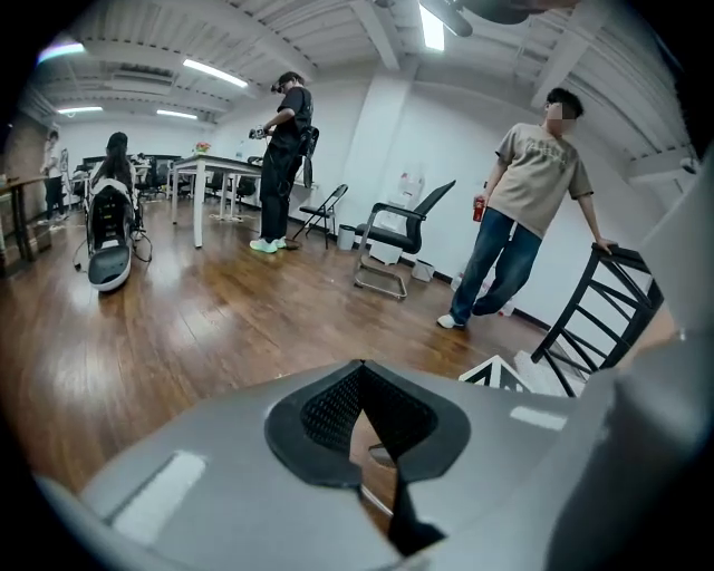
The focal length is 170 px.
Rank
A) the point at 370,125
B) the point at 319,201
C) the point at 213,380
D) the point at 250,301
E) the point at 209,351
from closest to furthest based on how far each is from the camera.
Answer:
the point at 213,380
the point at 209,351
the point at 250,301
the point at 370,125
the point at 319,201

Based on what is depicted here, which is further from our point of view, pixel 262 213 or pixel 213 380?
pixel 262 213

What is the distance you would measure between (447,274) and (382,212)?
118.0 centimetres

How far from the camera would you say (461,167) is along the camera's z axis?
1583 millimetres

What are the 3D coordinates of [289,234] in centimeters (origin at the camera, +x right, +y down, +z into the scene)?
(-89.2, -61.4, 203.9)

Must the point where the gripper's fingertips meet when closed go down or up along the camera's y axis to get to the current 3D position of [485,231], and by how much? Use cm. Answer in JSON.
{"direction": "up", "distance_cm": 35.6}

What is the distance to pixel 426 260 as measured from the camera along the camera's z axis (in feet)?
6.956

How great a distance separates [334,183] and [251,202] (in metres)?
2.020

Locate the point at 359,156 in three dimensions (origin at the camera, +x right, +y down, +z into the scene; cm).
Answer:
(1.4, -160.3, 185.5)

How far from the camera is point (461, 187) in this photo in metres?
1.671

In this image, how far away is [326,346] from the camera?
690 millimetres

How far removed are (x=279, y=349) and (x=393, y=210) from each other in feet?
3.249

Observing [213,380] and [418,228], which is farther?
[418,228]

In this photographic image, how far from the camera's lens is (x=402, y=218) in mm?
1794

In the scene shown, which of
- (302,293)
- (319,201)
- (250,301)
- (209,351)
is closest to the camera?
(209,351)

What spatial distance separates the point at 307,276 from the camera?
3.927 ft

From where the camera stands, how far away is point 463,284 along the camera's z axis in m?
1.005

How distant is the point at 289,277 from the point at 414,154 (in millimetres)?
2026

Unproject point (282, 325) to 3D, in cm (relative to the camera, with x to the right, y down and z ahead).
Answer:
(-34.7, 19.7, 71.9)

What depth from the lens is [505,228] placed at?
0.767m

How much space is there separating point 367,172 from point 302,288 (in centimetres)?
173.0

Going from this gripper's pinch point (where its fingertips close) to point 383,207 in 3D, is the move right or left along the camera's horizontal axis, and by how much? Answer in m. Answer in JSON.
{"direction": "right", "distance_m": 0.149}

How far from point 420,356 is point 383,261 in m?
1.419

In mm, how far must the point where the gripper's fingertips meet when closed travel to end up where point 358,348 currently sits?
670

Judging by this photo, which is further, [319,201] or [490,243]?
[319,201]

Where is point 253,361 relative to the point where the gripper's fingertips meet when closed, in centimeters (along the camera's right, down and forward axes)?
(-38.5, 23.4, 40.5)

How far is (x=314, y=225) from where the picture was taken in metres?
2.590
